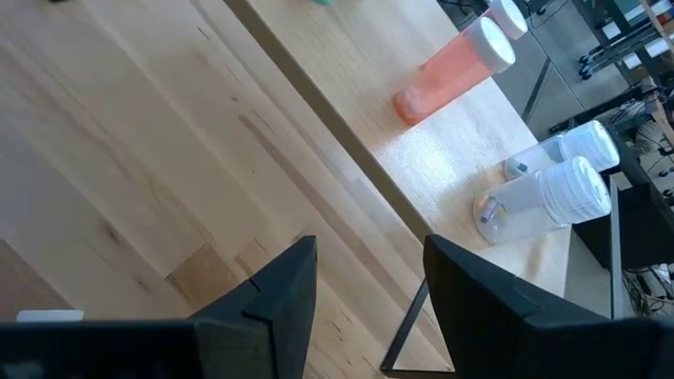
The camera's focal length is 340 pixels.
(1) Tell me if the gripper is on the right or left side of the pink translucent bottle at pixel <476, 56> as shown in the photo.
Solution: left
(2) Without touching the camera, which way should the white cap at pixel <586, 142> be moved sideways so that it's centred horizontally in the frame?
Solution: left
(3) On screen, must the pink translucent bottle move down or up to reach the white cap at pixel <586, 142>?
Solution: down
